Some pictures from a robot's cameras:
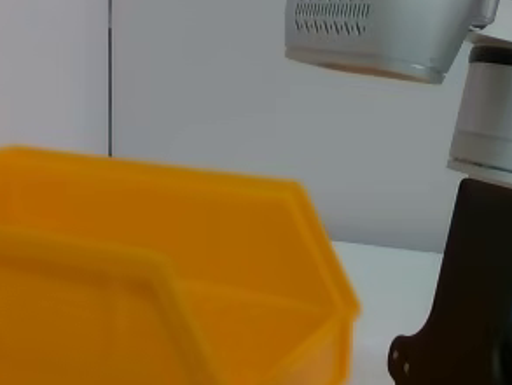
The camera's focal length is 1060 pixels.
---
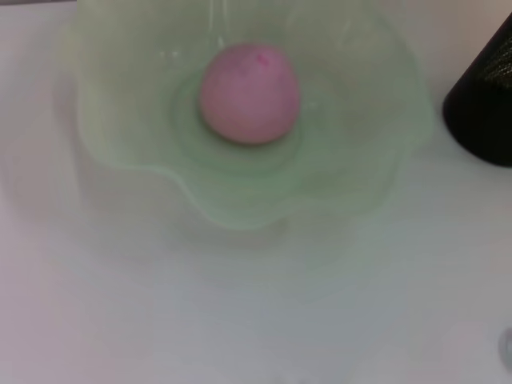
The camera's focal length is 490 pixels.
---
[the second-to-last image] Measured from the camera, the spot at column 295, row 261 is 534 mm away.
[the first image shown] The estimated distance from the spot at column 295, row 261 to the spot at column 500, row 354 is 196 mm.
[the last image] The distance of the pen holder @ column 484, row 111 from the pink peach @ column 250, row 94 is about 166 mm.
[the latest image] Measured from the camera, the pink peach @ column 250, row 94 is 289 mm away.
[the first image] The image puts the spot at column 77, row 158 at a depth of 579 mm.
